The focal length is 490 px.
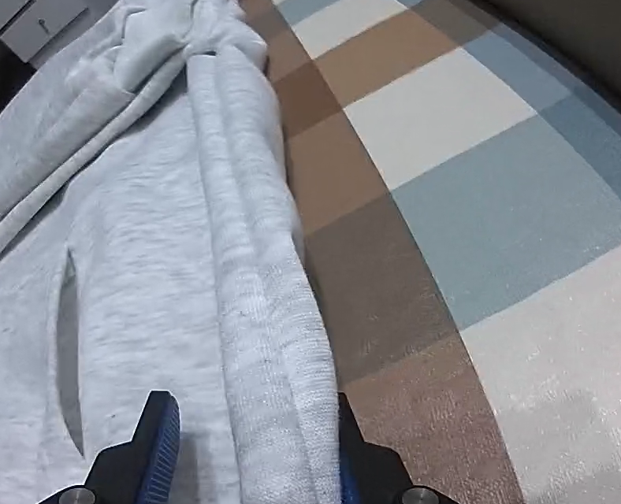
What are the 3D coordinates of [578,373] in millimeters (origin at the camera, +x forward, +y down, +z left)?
(110, 30, -70)

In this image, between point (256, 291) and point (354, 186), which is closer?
point (256, 291)

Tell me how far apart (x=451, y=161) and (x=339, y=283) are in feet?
0.203

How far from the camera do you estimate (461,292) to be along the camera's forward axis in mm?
141

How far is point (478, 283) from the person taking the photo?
5.51 inches

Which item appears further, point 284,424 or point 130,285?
point 130,285

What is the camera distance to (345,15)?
28.2 cm

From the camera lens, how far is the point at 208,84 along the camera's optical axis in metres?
0.217

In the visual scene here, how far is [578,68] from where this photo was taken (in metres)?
0.169

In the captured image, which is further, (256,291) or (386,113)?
(386,113)

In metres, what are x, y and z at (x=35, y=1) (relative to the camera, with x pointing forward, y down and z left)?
(1.358, -0.916, 0.934)

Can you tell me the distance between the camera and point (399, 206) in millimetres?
173

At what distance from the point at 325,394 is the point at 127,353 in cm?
8.1

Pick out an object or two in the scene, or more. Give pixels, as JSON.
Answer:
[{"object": "hoodie", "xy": [45, 286]}]

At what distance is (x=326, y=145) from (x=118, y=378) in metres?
0.131

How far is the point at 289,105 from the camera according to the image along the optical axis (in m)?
0.248

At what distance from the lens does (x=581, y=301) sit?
0.121m

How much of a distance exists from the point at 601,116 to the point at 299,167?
128 millimetres
